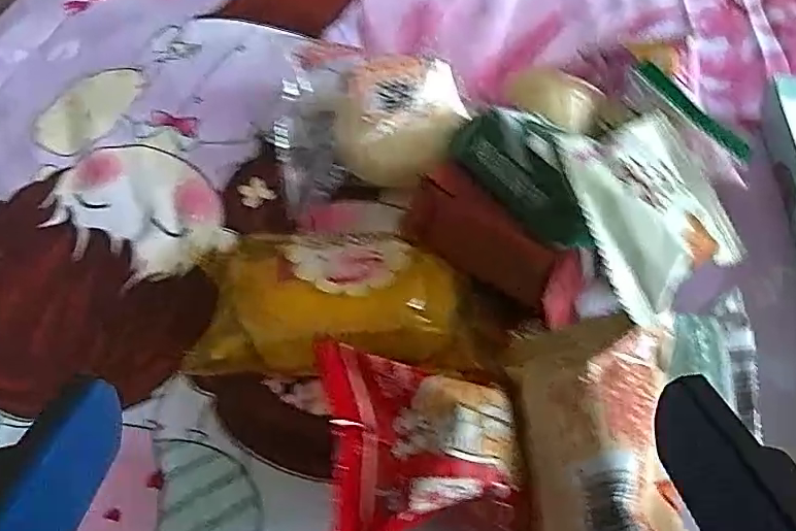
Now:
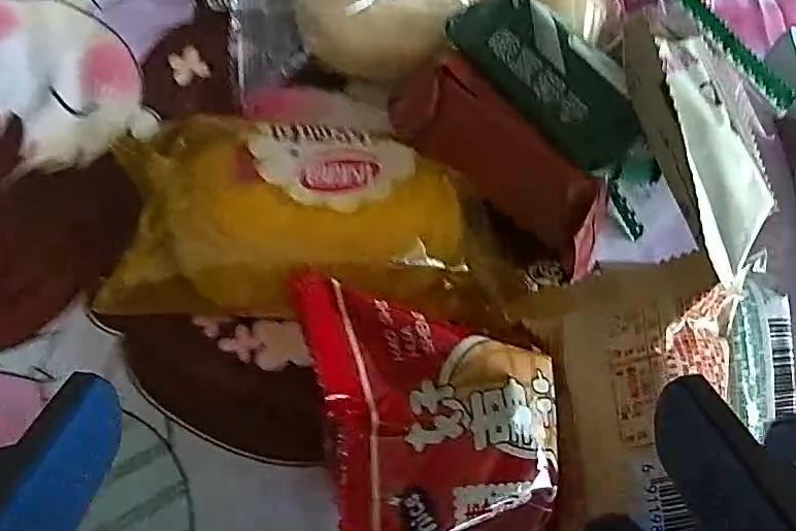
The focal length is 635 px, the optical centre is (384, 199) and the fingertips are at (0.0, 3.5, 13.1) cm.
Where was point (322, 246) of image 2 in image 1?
[341, 322]
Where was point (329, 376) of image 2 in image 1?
[337, 410]
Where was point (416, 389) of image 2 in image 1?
[398, 415]
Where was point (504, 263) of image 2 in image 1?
[491, 324]
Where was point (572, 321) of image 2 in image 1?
[532, 363]
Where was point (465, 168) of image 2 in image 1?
[456, 254]
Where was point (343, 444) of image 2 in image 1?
[343, 455]
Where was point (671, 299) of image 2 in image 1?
[598, 341]
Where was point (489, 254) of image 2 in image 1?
[477, 318]
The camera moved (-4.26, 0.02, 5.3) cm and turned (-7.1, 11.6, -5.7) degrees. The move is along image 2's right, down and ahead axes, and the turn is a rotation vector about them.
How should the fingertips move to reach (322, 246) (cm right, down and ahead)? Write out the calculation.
Same point in image 1: (341, 322)
Lens distortion: small
Corrected for the turn = (341, 322) rotated by (7.1, -11.6, 5.7) degrees = (202, 233)
Parallax in x = 202 − 322 = -120 px
Pixels from centre = 202 − 384 = -182 px
Depth = (focal length × move right − pixels from centre × move ahead) / parallax = (635 × (-4.26) − (-182) × 5.3) / (-120) = (-2705.1 − (-964.6)) / (-120) = -1740.5 / (-120) = 14.5 cm
Right of the camera = (x − centre x) × depth / focal length = (322 − 384) × 14.5 / 635 = -1.4 cm
Down from the camera = (y − centre y) × depth / focal length = (246 − 199) × 14.5 / 635 = 1.1 cm
From the fingertips = (right, down, depth) − fingertips = (-1.4, 1.1, 14.5) − (0.0, 3.5, 13.1) = (-1.4, -2.4, 1.4) cm
Between the fingers? no
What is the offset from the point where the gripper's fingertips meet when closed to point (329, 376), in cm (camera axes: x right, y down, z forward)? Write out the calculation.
Same point in image 1: (337, 410)
Lens distortion: small
Corrected for the turn = (337, 410) rotated by (7.1, -11.6, 5.7) degrees = (190, 320)
Parallax in x = 190 − 329 = -139 px
Pixels from centre = 190 − 384 = -194 px
Depth = (focal length × move right − pixels from centre × move ahead) / parallax = (635 × (-4.26) − (-194) × 5.3) / (-139) = (-2705.1 − (-1028.2)) / (-139) = -1676.9 / (-139) = 12.1 cm
Right of the camera = (x − centre x) × depth / focal length = (329 − 384) × 12.1 / 635 = -1.0 cm
Down from the camera = (y − centre y) × depth / focal length = (376 − 199) × 12.1 / 635 = 3.4 cm
From the fingertips = (right, down, depth) − fingertips = (-1.0, 3.4, 12.1) − (0.0, 3.5, 13.1) = (-1.0, -0.1, -1.0) cm
Between the fingers? yes
